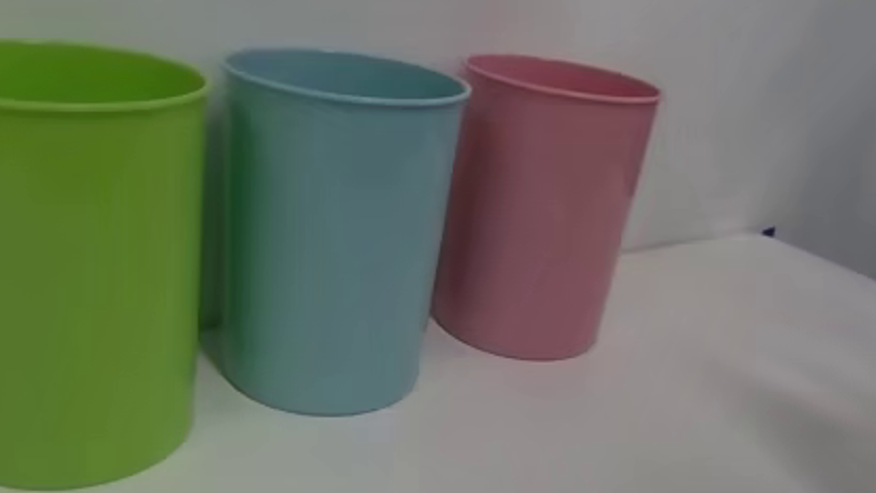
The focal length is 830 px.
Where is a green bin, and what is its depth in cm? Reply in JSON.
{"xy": [66, 266], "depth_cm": 40.2}
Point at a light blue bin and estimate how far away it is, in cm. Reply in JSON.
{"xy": [331, 234], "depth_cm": 49.3}
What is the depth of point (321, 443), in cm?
52.5
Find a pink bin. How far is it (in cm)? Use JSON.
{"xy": [542, 205], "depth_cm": 60.8}
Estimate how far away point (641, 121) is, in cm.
60.0
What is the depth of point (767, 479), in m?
0.56
